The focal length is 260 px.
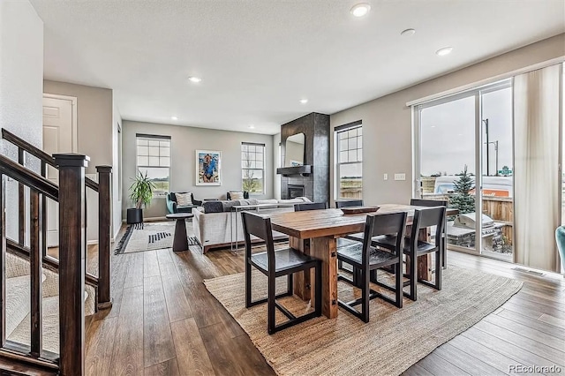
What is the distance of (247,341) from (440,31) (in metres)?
3.47

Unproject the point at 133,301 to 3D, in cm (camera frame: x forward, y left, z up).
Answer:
(226, 131, -100)

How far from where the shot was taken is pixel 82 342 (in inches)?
47.6

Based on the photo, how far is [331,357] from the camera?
60.0 inches

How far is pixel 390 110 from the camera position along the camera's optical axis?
4758 mm

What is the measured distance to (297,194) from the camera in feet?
22.1

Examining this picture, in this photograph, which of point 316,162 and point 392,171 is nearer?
point 392,171

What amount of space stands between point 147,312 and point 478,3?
394cm

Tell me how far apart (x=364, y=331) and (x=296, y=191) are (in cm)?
513

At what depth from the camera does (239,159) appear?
27.5ft

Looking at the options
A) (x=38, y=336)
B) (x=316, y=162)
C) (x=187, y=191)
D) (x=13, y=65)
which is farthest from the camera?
(x=187, y=191)

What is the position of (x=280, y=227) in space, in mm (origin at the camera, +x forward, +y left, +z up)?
(1918, 16, -294)

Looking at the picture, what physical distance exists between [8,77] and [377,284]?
370 cm

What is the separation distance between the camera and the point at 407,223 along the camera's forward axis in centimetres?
242

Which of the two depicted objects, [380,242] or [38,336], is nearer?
[38,336]

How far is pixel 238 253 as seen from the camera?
3.76m

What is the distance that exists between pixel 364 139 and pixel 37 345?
532cm

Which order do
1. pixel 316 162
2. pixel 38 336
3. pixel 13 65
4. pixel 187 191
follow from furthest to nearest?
pixel 187 191
pixel 316 162
pixel 13 65
pixel 38 336

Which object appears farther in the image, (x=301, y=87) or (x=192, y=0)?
(x=301, y=87)

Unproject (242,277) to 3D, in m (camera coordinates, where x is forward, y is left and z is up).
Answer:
(2.79, 0.44, -0.97)

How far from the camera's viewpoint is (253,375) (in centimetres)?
140

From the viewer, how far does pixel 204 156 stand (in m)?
7.81

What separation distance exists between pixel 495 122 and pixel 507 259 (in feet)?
5.99
